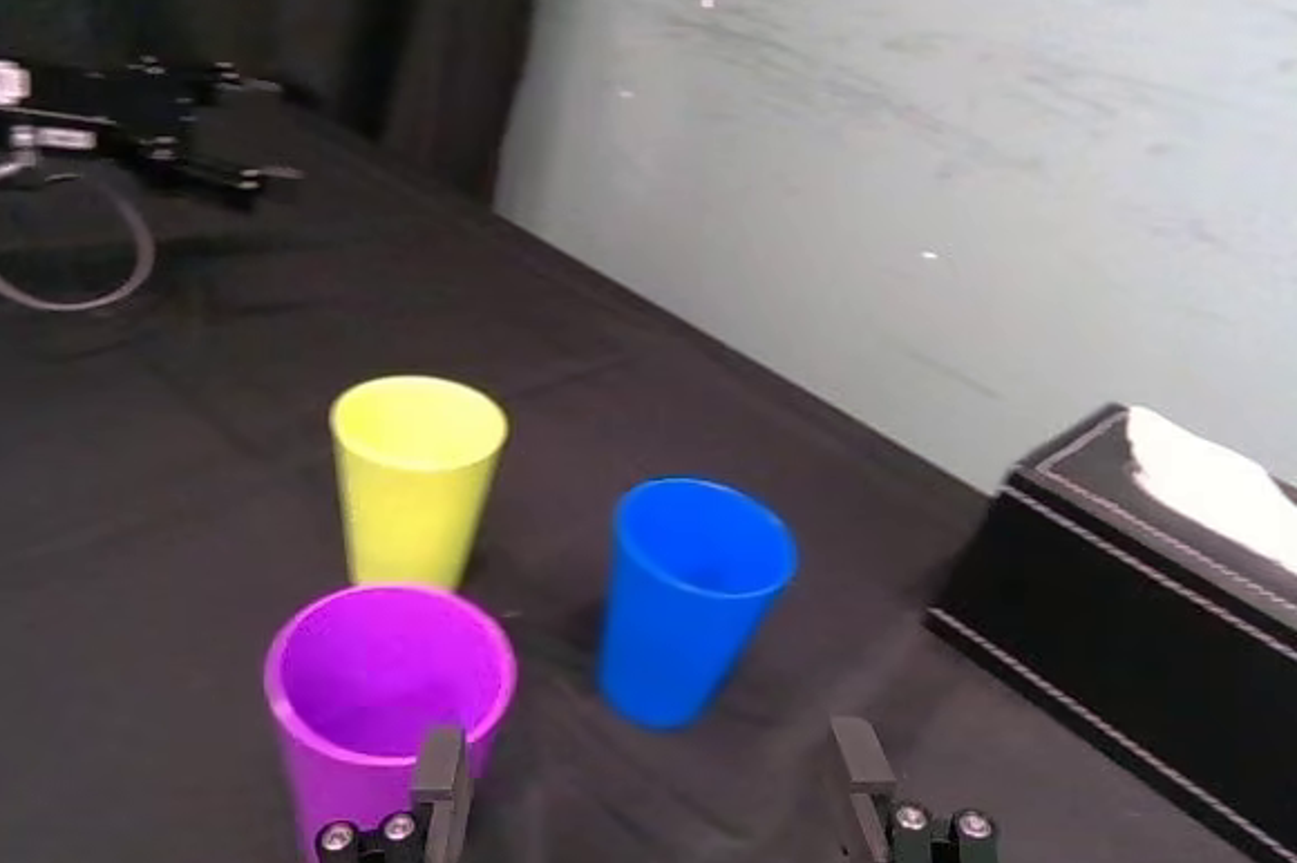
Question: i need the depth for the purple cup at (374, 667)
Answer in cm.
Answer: 27.4 centimetres.

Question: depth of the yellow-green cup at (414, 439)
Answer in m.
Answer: 0.367 metres.

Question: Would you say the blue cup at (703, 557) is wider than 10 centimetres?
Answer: No.

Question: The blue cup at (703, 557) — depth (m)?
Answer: 0.352 metres.

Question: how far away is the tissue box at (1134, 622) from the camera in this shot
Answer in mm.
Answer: 350 millimetres.

